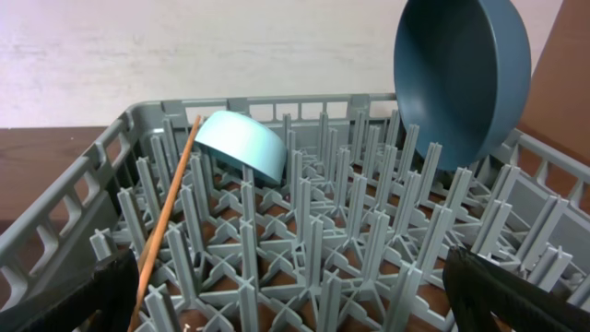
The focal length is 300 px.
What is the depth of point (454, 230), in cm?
32.8
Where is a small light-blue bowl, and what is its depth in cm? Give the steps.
Location: (242, 142)
Edges: (203, 124), (284, 162)
Apparent size = √((284 - 203)² + (162 - 124)²) = 89 px
Physical size ≈ 10.0 cm
Depth = focal length · physical size / apparent size = 300 · 10.0 / 89 = 33.7 cm
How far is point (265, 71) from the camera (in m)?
0.57
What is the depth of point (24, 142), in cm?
53.5
